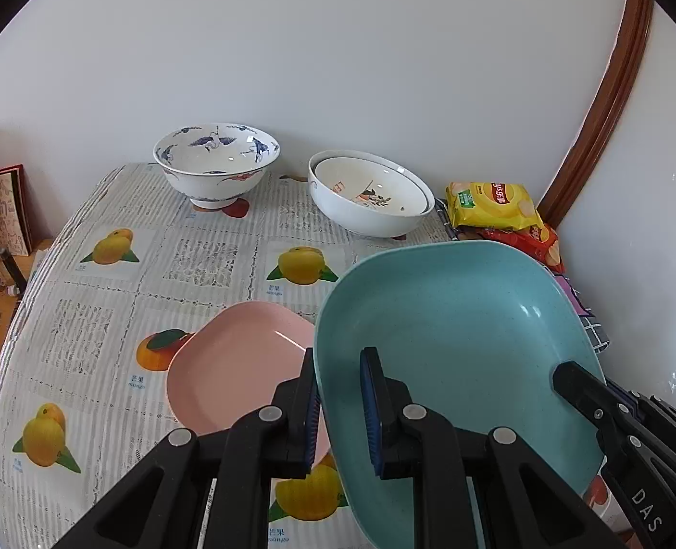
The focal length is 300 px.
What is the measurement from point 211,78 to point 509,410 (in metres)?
0.547

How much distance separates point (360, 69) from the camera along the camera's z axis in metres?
0.402

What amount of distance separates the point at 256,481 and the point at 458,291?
141 mm

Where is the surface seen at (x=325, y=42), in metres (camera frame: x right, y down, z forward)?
(-0.020, -0.368, 0.362)

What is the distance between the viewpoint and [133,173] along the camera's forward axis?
0.401m

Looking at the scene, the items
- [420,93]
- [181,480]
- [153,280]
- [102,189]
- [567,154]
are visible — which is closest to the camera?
[181,480]

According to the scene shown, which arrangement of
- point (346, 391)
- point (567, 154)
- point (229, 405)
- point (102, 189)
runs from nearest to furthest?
point (346, 391) → point (229, 405) → point (102, 189) → point (567, 154)

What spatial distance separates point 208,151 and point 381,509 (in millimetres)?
496

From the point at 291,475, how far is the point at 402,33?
1.804ft

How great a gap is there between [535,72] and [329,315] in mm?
654

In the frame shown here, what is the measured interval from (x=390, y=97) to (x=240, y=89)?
9.98 inches

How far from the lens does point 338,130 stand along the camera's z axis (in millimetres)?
475

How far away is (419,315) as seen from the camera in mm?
149

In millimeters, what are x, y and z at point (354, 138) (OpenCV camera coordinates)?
(28, -243, 490)

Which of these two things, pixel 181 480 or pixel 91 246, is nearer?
pixel 181 480

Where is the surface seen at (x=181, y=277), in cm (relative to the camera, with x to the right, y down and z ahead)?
(-17.2, 0.2, 29.4)

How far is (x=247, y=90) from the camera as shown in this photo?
0.399 meters

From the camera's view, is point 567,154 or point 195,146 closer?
point 195,146

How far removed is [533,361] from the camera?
0.440 feet

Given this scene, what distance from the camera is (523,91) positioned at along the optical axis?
0.430 metres

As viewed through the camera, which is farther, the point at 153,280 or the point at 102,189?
the point at 102,189

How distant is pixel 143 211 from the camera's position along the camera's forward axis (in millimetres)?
348

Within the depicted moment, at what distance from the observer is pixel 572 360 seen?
0.119 metres
